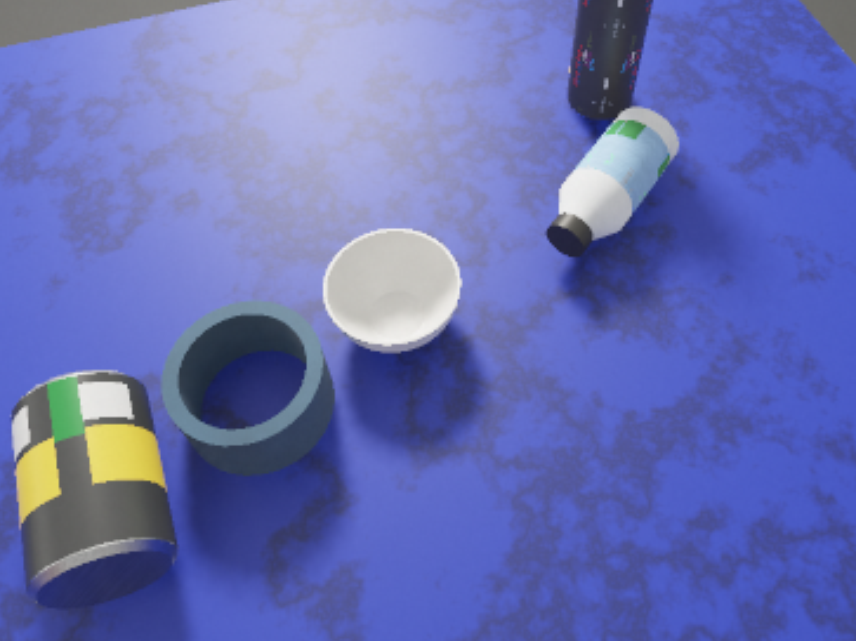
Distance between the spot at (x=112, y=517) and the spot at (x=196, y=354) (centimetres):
11.6 cm
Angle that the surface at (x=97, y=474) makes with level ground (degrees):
23 deg
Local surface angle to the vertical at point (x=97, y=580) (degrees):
0 deg
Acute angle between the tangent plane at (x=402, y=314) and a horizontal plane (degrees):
0 deg
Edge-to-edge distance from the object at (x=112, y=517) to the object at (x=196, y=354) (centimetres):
1.1 cm
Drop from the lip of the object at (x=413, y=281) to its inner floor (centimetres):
3.9 cm
